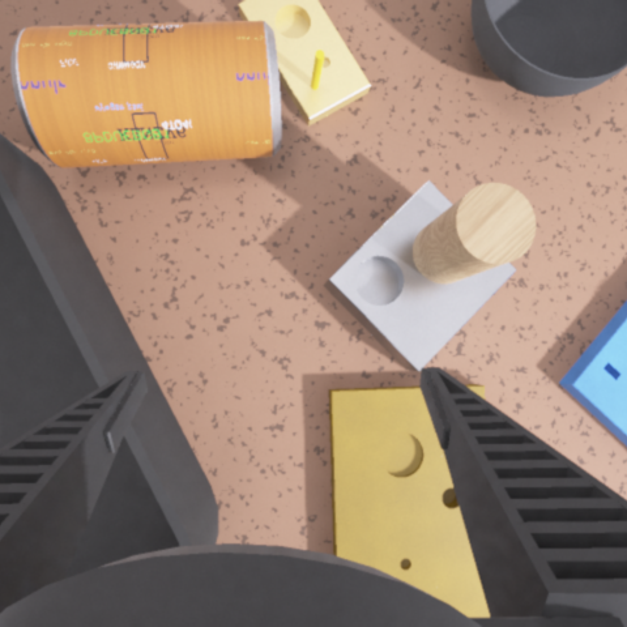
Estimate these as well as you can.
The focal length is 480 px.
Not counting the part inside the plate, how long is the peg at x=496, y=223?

2.4 inches

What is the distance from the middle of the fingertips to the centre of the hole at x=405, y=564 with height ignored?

5.2 inches

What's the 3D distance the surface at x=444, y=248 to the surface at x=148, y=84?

6.2 inches

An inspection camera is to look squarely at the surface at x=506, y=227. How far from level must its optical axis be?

90 deg

